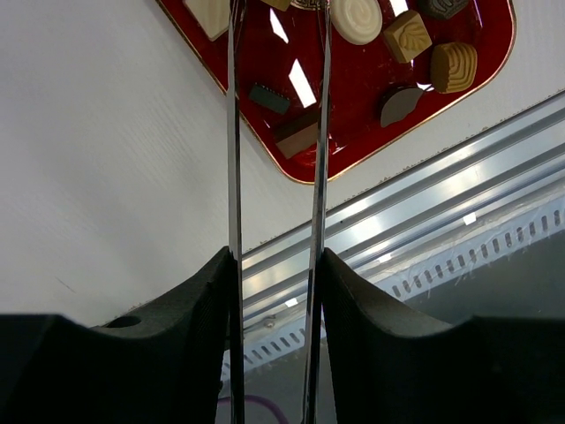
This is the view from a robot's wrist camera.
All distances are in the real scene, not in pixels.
Straight-line distance, pixel (73, 298) to pixel (173, 64): 0.217 m.
Straight-line distance, pixel (455, 269) to pixel (176, 311): 0.308 m.
Straight-line distance, pixel (354, 279) to pixel (441, 136): 0.195 m.
From the viewpoint of this photo, pixel (73, 298) is 0.298 m away.
Seen from the camera, pixel (137, 104) lies at a depth of 0.223 m.
From the viewpoint of this photo, pixel (354, 279) is 0.105 m away.
The distance from the camera to pixel (173, 64) comes out to 0.214 m.
